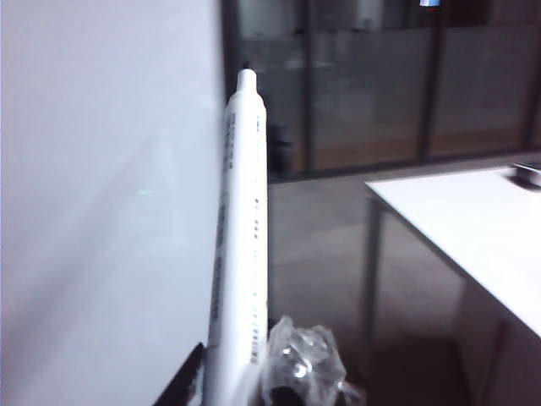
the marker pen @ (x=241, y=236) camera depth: 0.4 ft
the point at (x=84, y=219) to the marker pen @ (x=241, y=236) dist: 0.9 ft
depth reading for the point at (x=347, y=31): 9.4 ft
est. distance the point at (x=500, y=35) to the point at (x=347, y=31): 4.1 ft
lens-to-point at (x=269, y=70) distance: 9.4 ft
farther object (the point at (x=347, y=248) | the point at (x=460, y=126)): The point at (x=460, y=126)
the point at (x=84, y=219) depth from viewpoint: 1.1 ft
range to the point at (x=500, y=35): 9.9 ft
